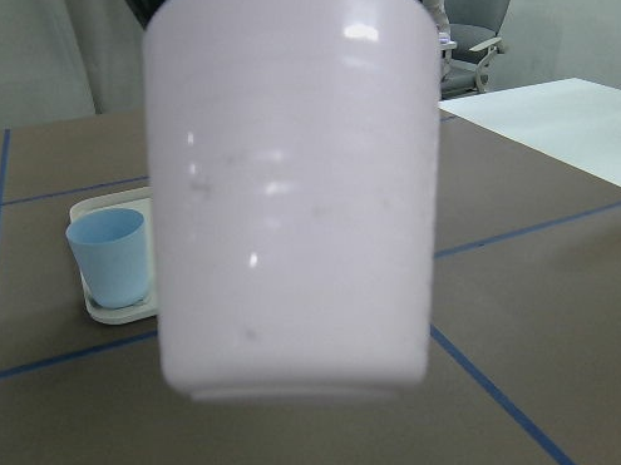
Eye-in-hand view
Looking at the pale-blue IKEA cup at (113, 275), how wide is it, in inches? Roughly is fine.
~3 inches
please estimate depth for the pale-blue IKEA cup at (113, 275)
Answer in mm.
~581 millimetres
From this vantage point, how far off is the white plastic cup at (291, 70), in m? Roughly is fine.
~0.14 metres
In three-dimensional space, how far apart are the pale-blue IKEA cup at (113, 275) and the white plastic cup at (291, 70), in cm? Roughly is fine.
~48 centimetres
